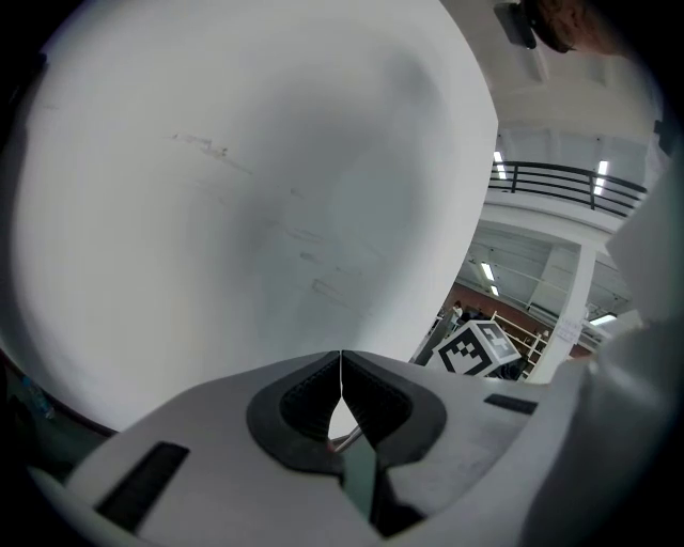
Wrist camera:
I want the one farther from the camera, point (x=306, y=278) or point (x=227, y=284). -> point (x=306, y=278)
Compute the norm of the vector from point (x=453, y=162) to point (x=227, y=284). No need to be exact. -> approximately 65 centimetres
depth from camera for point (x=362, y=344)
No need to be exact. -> approximately 42 centimetres
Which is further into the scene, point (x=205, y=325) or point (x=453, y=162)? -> point (x=453, y=162)
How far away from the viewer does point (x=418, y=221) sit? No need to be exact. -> approximately 37 centimetres
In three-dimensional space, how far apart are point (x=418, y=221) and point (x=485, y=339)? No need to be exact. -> approximately 31 centimetres
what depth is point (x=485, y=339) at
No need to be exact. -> approximately 15 centimetres
